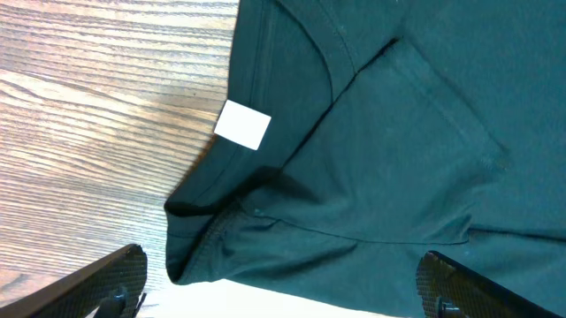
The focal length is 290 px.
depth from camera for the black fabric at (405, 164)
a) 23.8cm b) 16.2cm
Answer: a
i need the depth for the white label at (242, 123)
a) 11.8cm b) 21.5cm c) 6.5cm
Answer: b
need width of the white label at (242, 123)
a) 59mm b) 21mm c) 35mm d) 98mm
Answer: c
